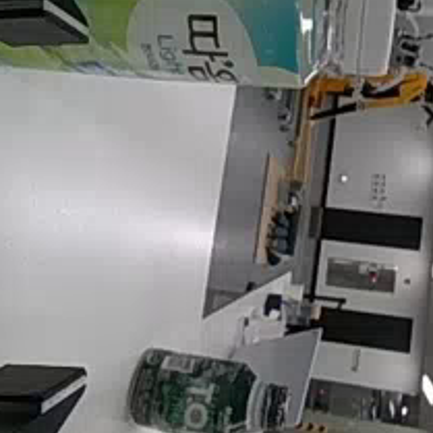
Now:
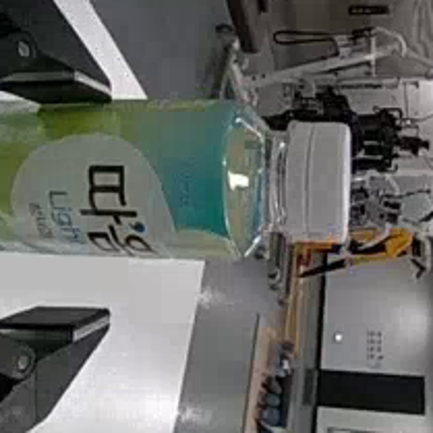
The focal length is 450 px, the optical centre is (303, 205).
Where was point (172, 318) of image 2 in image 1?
[210, 147]
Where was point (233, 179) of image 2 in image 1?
[303, 22]
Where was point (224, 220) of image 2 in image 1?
[296, 58]
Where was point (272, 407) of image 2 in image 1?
[280, 237]
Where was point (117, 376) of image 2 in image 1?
[171, 191]
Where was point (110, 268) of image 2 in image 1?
[161, 100]
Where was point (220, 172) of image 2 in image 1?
[294, 22]
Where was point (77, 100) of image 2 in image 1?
out of view
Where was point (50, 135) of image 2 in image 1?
out of view
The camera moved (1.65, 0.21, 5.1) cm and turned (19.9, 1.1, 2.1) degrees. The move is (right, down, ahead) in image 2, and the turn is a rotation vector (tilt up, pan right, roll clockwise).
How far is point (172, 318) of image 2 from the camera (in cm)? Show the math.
Same point in image 1: (210, 147)
Lens distortion: small
With the camera's turn undone = (210, 147) rotated by (-19.9, -1.1, -2.1) degrees = (200, 309)
Parallax in x = 200 - 172 = 28 px
Pixels from centre = 200 - 303 = -103 px
Depth = (focal length * move right - pixels from centre * move ahead) / parallax = (450 * 1.65 - (-103) * 5.1) / 28 = (742.5 - (-525.3)) / 28 = 1267.8 / 28 = 45.3 cm
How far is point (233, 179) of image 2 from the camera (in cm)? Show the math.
Same point in image 1: (303, 22)
Lens distortion: small
With the camera's turn undone = (303, 22) rotated by (-19.9, -1.1, -2.1) degrees = (291, 188)
Parallax in x = 291 - 233 = 58 px
Pixels from centre = 291 - 303 = -12 px
Depth = (focal length * move right - pixels from centre * move ahead) / parallax = (450 * 1.65 - (-12) * 5.1) / 58 = (742.5 - (-61.2)) / 58 = 803.7 / 58 = 13.9 cm
